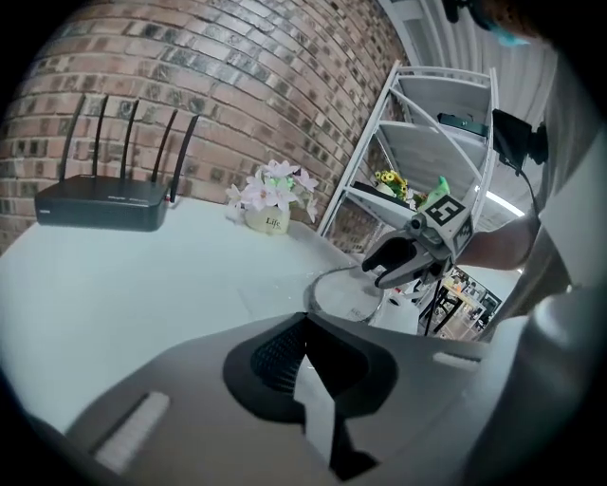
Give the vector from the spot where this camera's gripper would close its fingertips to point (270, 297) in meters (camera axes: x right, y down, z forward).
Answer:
(-0.049, 0.022, 0.072)

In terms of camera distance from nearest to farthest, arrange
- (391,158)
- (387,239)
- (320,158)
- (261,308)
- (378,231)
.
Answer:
(261,308) < (387,239) < (320,158) < (391,158) < (378,231)

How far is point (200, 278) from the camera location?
0.154m

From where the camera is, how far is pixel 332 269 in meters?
0.353

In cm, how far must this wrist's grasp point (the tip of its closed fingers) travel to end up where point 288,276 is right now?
13.8

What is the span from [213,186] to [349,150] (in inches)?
26.14

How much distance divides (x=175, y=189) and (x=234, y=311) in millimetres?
293

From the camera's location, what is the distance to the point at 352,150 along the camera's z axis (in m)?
0.669

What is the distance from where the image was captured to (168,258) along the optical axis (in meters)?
0.150

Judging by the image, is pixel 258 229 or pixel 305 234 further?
pixel 305 234

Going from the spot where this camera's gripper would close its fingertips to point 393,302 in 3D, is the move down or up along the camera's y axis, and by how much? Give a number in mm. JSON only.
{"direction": "down", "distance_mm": 103}

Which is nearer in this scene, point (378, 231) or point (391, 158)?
point (391, 158)

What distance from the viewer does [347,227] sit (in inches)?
40.07

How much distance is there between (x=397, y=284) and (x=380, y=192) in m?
0.551

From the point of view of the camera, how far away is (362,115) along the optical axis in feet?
1.903

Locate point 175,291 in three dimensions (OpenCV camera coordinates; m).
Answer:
(-0.135, 0.054, 0.120)

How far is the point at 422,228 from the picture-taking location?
0.198 meters

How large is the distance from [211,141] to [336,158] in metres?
0.544

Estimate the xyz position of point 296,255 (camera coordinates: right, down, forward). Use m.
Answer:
(-0.013, 0.034, 0.337)

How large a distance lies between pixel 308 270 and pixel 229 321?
0.640ft

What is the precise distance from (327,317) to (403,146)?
3.420 ft

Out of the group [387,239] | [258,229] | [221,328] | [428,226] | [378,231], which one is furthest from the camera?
[378,231]

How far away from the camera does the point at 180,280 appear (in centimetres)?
13.5

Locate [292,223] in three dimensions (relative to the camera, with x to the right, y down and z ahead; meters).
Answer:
(-0.039, -0.076, 0.603)

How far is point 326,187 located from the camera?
2.289 ft

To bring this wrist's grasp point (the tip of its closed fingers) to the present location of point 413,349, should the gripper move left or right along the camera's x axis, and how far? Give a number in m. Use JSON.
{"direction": "right", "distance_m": 0.040}
